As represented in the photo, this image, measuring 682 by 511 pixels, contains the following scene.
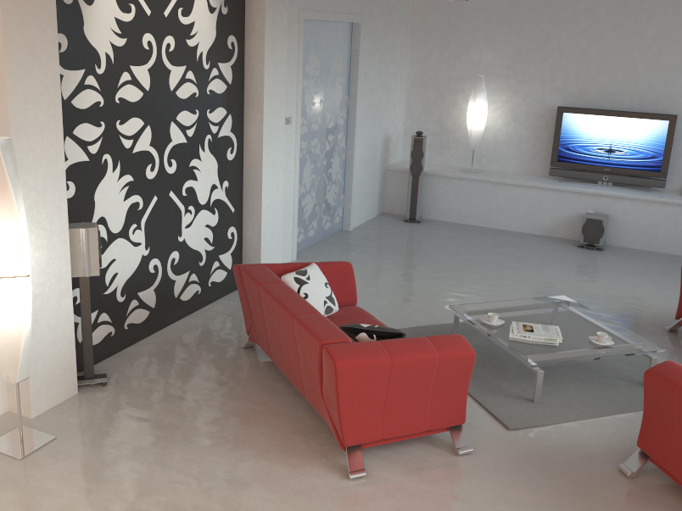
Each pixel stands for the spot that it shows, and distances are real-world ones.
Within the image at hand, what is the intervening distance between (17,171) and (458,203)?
6.81 meters

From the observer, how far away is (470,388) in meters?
5.30

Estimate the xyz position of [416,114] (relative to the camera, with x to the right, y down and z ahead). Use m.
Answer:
(1.04, -1.95, 10.47)

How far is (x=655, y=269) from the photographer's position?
27.3ft

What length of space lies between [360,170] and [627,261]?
3272 mm

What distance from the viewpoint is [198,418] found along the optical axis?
471 centimetres

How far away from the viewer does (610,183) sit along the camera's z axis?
372 inches

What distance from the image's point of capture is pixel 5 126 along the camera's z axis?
13.4 ft

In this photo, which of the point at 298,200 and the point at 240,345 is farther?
the point at 298,200

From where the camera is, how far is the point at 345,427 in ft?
13.7

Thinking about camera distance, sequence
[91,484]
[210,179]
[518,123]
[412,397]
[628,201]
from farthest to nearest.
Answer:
[518,123]
[628,201]
[210,179]
[412,397]
[91,484]

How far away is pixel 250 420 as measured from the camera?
15.5 feet

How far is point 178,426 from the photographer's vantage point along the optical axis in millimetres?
4600

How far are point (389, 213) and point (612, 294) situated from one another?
3586 millimetres

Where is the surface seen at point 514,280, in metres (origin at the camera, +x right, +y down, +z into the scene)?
(1.76, 0.26, 7.72)

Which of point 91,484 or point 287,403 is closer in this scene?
point 91,484

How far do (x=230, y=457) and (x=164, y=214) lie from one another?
88.2 inches

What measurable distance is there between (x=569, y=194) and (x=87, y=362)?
6.38 metres

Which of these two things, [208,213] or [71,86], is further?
[208,213]

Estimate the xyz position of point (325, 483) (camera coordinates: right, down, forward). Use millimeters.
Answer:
(-87, 1246, 4116)

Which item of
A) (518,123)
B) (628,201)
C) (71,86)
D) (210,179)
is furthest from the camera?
(518,123)

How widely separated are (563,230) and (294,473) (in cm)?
623

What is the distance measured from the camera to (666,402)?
413cm
